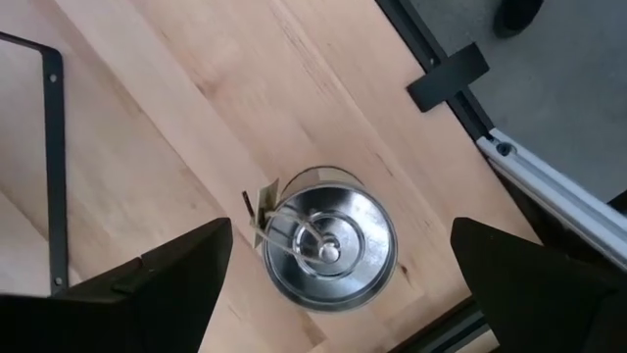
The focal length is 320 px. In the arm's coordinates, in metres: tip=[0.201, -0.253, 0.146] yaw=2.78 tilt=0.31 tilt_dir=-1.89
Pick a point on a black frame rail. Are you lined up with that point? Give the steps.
Black frame rail: pixel (54, 167)
Spot straight below the gripper: (337, 211)
Error right in the picture ≈ -0.230 m
Error up in the picture ≈ 0.024 m
Picture right, in the arm's axes = (cos(yaw), sin(yaw)) = (cos(2.78), sin(2.78)) = (-0.935, 0.354)
Picture up, in the arm's axes = (-sin(yaw), cos(yaw)) = (-0.354, -0.935)
Move = error right × picture right + error up × picture up = -0.230 × (-0.935, 0.354) + 0.024 × (-0.354, -0.935) = (0.207, -0.104) m
Target = tip + move = (0.201, -0.253) + (0.207, -0.104) = (0.408, -0.357) m
Distance to move = √(0.207² + (-0.104)²) = 0.232 m
Lined up (within 0.02 m)? 0.232 ≥ 0.02, so no
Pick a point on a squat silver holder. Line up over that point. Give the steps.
Squat silver holder: pixel (328, 249)
Spot straight below the gripper: (337, 211)
Error right in the picture ≈ -0.004 m
Error up in the picture ≈ -0.020 m
Picture right, in the arm's axes = (cos(yaw), sin(yaw)) = (cos(2.78), sin(2.78)) = (-0.935, 0.354)
Picture up, in the arm's axes = (-sin(yaw), cos(yaw)) = (-0.354, -0.935)
Move = error right × picture right + error up × picture up = -0.004 × (-0.935, 0.354) + (-0.020) × (-0.354, -0.935) = (0.011, 0.017) m
Target = tip + move = (0.201, -0.253) + (0.011, 0.017) = (0.212, -0.236) m
Distance to move = √(0.011² + 0.017²) = 0.02025 m
Lined up before the move (within 0.02 m)? 0.02025 ≥ 0.02, so no
